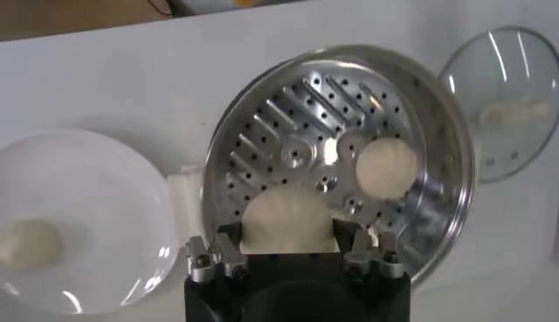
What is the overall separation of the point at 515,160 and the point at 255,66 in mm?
544

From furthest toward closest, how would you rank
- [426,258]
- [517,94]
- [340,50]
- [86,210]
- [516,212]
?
[516,212]
[517,94]
[86,210]
[426,258]
[340,50]

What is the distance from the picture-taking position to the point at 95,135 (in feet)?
1.389

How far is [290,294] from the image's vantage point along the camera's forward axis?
13.1 centimetres

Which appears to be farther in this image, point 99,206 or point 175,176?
point 99,206

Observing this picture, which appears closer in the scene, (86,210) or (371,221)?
(371,221)

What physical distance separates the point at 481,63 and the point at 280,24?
37.9cm

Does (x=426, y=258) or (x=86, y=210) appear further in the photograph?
(x=86, y=210)

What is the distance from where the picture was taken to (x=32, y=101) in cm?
42.0

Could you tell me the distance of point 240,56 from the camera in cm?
45.5

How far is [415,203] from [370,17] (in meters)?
0.312

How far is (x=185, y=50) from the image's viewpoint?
17.30 inches

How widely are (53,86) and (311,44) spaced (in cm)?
39.7

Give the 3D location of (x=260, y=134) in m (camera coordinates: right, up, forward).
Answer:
(-0.024, 0.037, 0.340)

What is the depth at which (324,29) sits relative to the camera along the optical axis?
0.467 meters

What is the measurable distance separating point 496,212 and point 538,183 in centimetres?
11.0

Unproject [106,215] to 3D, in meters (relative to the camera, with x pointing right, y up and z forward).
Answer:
(-0.290, -0.082, 0.475)

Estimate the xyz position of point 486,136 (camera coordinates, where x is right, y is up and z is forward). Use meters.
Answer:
(0.393, 0.056, 0.547)

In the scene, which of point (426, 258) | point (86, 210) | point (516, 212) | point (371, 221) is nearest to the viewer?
point (426, 258)

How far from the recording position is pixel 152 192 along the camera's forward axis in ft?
1.526

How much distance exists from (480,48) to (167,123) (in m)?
0.569

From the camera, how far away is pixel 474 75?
52.8 centimetres

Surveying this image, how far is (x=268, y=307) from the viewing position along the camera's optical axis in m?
0.125
